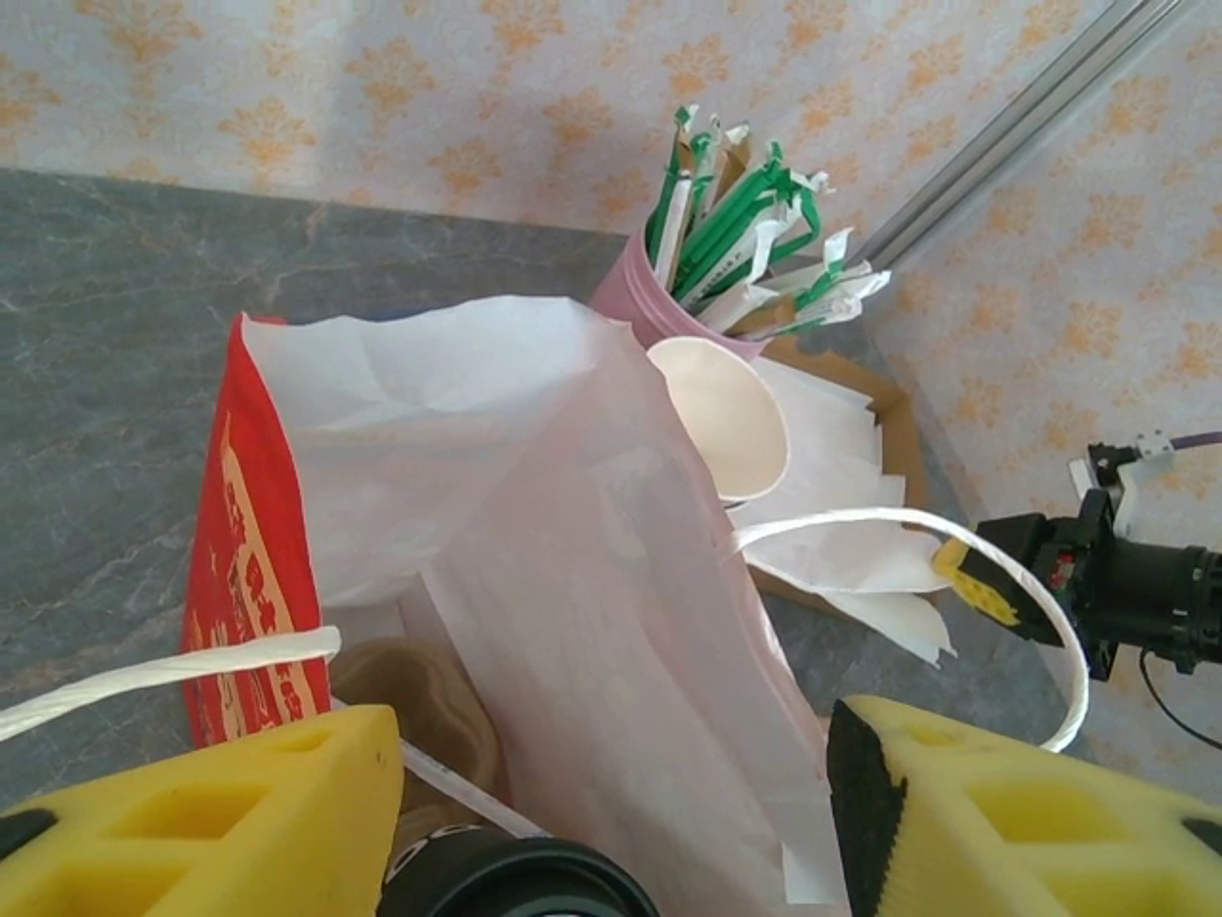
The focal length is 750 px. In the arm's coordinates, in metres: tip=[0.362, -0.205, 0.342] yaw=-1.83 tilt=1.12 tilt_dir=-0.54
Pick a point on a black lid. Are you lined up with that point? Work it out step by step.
Black lid: at (518, 883)
Going straight down, the gripper lands at: (262, 898)
Gap right in the image ~ 0.043 m
Gap up in the image ~ -0.006 m
Image right, in the arm's axes = (cos(yaw), sin(yaw)) = (cos(-1.83), sin(-1.83)) = (-0.256, -0.967)
Image up, in the arm's axes = (-sin(yaw), cos(yaw)) = (0.967, -0.256)
Move = gap right * image right + gap up * image up = 0.043 * (-0.256, -0.967) + (-0.006) * (0.967, -0.256) = (-0.017, -0.040) m
Goal = tip + move = (0.362, -0.205) + (-0.017, -0.040) = (0.345, -0.245) m
Length of the move = sqrt((-0.017)**2 + (-0.040)**2) = 0.043 m
Lined up (within 0.02 m)? 0.043 >= 0.02, so no
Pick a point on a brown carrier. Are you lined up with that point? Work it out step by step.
Brown carrier: at (413, 700)
Going straight down, the gripper lands at: (262, 898)
Gap right in the image ~ 0.043 m
Gap up in the image ~ 0.082 m
Image right, in the arm's axes = (cos(yaw), sin(yaw)) = (cos(-1.83), sin(-1.83)) = (-0.256, -0.967)
Image up, in the arm's axes = (-sin(yaw), cos(yaw)) = (0.967, -0.256)
Move = gap right * image right + gap up * image up = 0.043 * (-0.256, -0.967) + 0.082 * (0.967, -0.256) = (0.068, -0.063) m
Goal = tip + move = (0.362, -0.205) + (0.068, -0.063) = (0.430, -0.268) m
Length of the move = sqrt(0.068**2 + (-0.063)**2) = 0.093 m
Lined up (within 0.02 m)? 0.093 >= 0.02, so no
